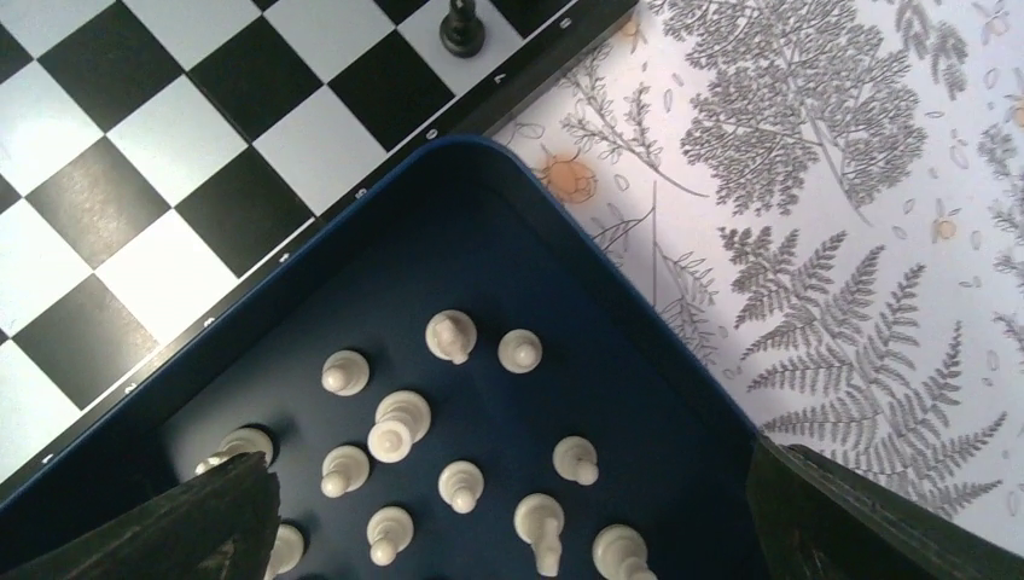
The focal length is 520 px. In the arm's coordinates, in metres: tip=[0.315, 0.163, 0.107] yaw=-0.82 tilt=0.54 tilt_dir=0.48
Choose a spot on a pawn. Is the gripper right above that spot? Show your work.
Pawn: at (389, 528)
Where the gripper would land: (486, 406)
Gap right in the picture ≈ -0.034 m
Gap up in the picture ≈ -0.041 m
Picture right, in the arm's axes = (cos(yaw), sin(yaw)) = (cos(-0.82), sin(-0.82)) = (0.682, -0.731)
Picture up, in the arm's axes = (-sin(yaw), cos(yaw)) = (0.731, 0.682)
Move = gap right × picture right + gap up × picture up = -0.034 × (0.682, -0.731) + (-0.041) × (0.731, 0.682) = (-0.053, -0.003) m
New position = tip + move = (0.315, 0.163) + (-0.053, -0.003) = (0.262, 0.160) m
Distance to move = √((-0.053)² + (-0.003)²) = 0.053 m
Lined up (within 0.02 m)? 0.053 ≥ 0.02, so no
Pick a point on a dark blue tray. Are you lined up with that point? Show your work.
Dark blue tray: at (460, 241)
Where the gripper would land: (486, 406)
Gap right in the picture ≈ -0.010 m
Gap up in the picture ≈ 0.061 m
Picture right, in the arm's axes = (cos(yaw), sin(yaw)) = (cos(-0.82), sin(-0.82)) = (0.682, -0.731)
Picture up, in the arm's axes = (-sin(yaw), cos(yaw)) = (0.731, 0.682)
Move = gap right × picture right + gap up × picture up = -0.010 × (0.682, -0.731) + 0.061 × (0.731, 0.682) = (0.038, 0.049) m
New position = tip + move = (0.315, 0.163) + (0.038, 0.049) = (0.353, 0.212) m
Distance to move = √(0.038² + 0.049²) = 0.062 m
Lined up (within 0.02 m)? 0.062 ≥ 0.02, so no
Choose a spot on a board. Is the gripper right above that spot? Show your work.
Board: at (208, 120)
Where the gripper would land: (486, 406)
Gap right in the picture ≈ -0.094 m
Gap up in the picture ≈ 0.097 m
Picture right, in the arm's axes = (cos(yaw), sin(yaw)) = (cos(-0.82), sin(-0.82)) = (0.682, -0.731)
Picture up, in the arm's axes = (-sin(yaw), cos(yaw)) = (0.731, 0.682)
Move = gap right × picture right + gap up × picture up = -0.094 × (0.682, -0.731) + 0.097 × (0.731, 0.682) = (0.007, 0.135) m
New position = tip + move = (0.315, 0.163) + (0.007, 0.135) = (0.322, 0.298) m
Distance to move = √(0.007² + 0.135²) = 0.135 m
Lined up (within 0.02 m)? 0.135 ≥ 0.02, so no
